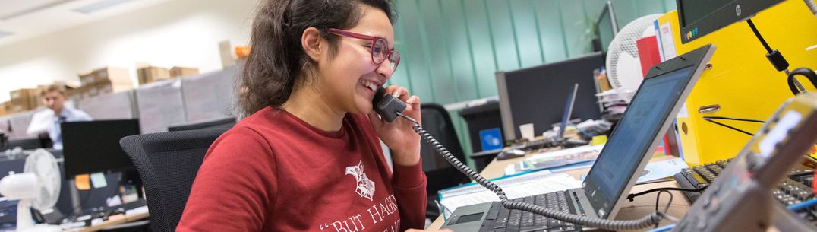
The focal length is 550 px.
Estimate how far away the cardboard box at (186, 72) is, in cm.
532.4
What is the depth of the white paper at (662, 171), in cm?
110.5
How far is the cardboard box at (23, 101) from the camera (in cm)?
621.5
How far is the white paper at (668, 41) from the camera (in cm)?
113.1
